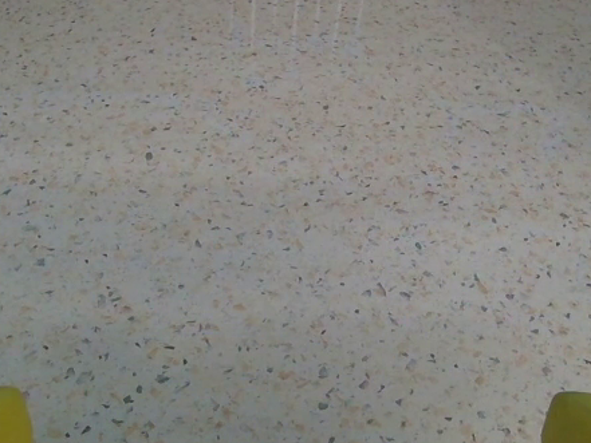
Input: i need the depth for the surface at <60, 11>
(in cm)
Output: approximately 32.0 cm
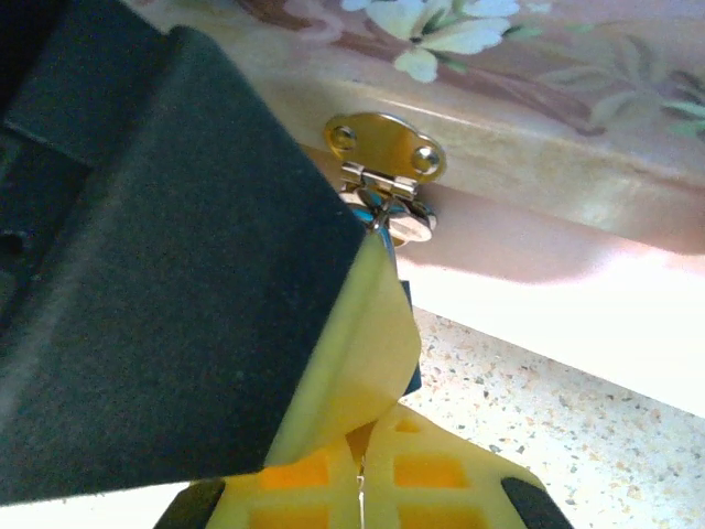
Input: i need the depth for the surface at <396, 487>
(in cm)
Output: approximately 6.2 cm
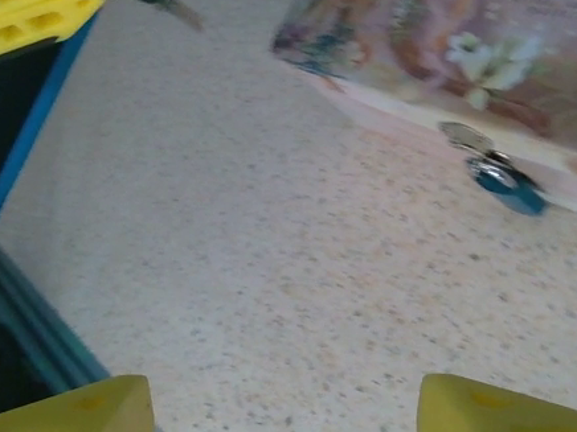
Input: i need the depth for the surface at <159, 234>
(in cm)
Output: approximately 42.1 cm
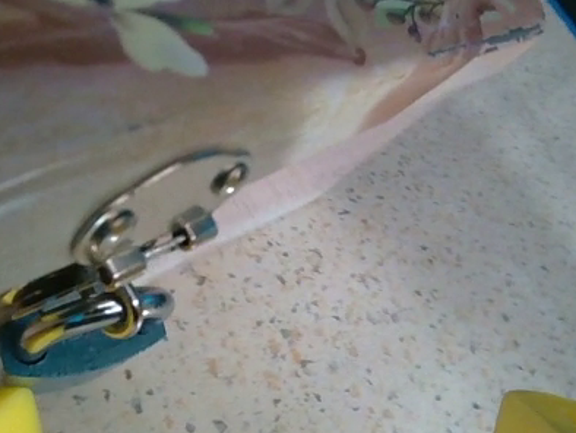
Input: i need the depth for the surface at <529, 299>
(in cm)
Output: approximately 24.1 cm
